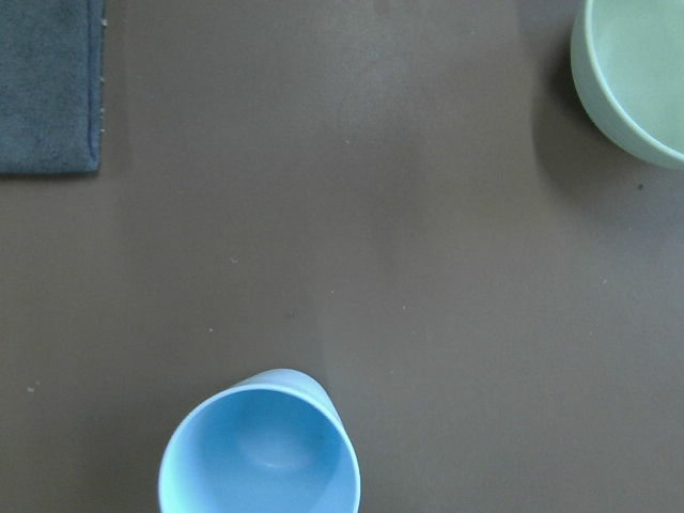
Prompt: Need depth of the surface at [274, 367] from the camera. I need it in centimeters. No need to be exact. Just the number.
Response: 27

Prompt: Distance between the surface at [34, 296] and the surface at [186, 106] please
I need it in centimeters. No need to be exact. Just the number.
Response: 13

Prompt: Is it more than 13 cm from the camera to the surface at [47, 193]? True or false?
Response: true

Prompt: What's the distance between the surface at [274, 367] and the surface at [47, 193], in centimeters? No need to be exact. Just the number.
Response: 16

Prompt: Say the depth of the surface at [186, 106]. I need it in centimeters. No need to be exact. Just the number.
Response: 28

